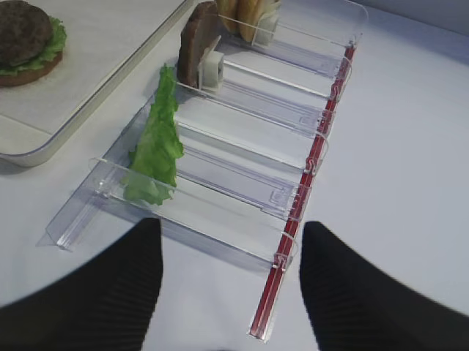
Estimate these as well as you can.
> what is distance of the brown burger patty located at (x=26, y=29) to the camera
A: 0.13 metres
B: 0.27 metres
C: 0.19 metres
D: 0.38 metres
D
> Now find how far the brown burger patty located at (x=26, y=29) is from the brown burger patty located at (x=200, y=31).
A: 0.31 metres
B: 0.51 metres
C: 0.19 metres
C
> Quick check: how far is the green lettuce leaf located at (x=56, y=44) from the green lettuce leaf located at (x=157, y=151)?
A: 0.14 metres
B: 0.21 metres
B
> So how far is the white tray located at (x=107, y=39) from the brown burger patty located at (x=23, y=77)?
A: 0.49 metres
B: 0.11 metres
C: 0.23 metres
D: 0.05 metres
B
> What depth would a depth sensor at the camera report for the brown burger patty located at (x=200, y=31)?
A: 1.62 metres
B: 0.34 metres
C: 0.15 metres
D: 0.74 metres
B
